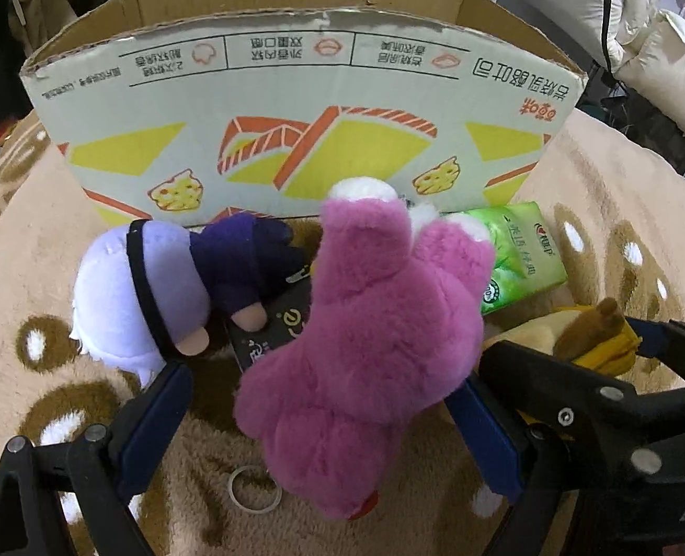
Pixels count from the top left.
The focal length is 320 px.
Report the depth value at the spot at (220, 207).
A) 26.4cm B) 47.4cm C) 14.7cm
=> C
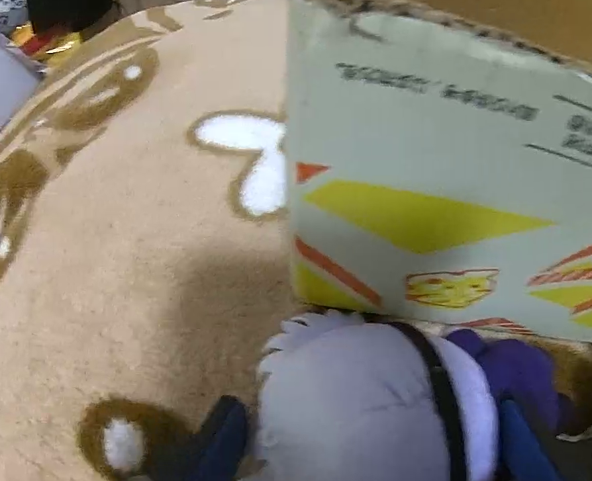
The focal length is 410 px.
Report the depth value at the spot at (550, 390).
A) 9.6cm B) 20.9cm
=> A
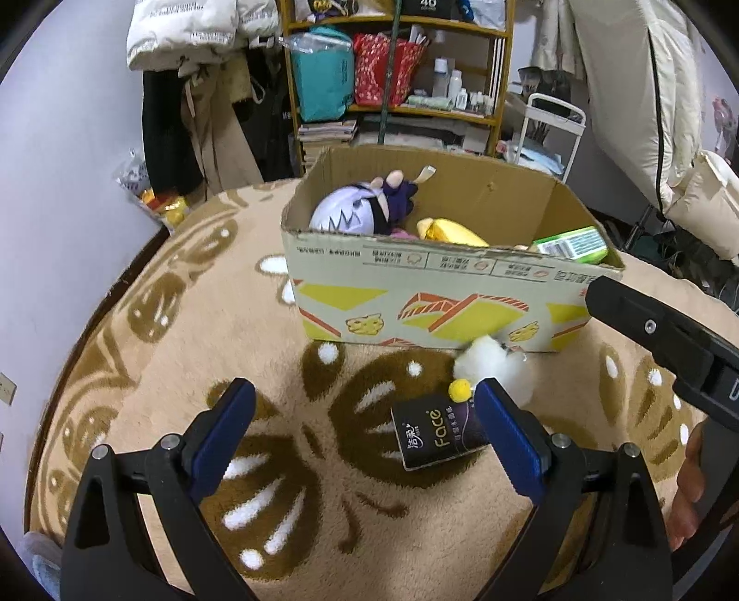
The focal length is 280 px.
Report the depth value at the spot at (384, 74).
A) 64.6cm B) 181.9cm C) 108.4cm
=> A
